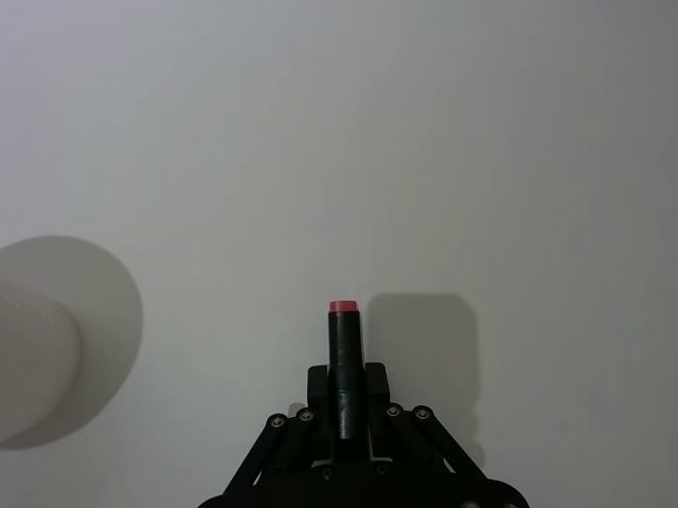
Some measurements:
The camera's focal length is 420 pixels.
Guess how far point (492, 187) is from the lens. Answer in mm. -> approx. 219 millimeters
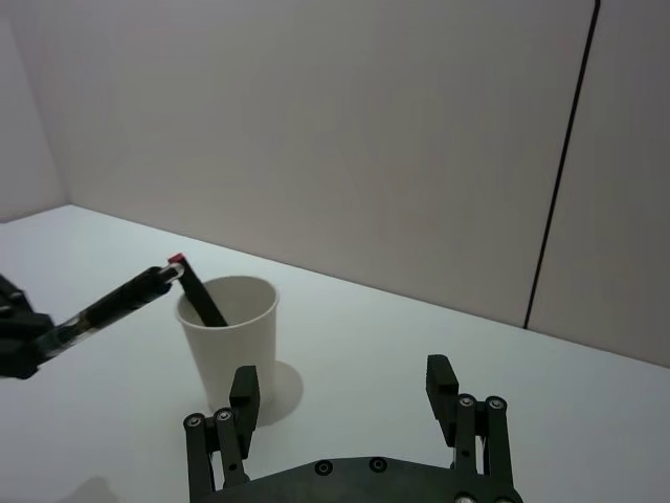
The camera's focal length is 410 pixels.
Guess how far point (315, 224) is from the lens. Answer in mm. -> approx. 603 millimeters
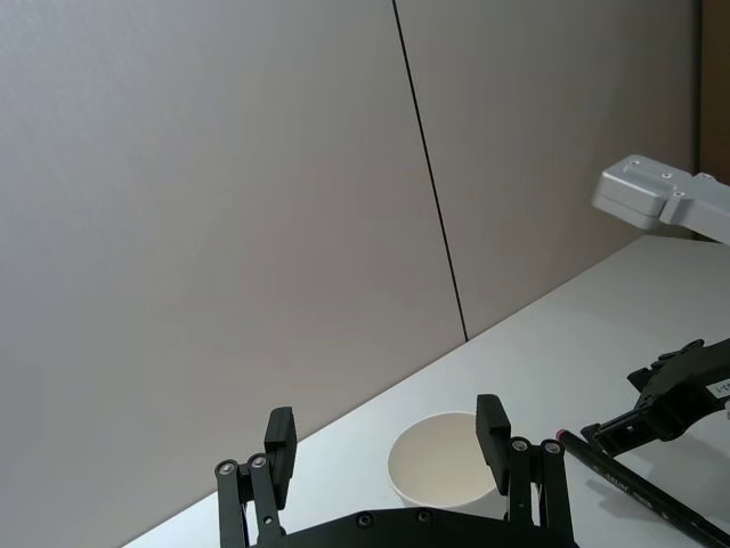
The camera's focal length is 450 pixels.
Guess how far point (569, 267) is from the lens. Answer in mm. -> approx. 729 millimeters
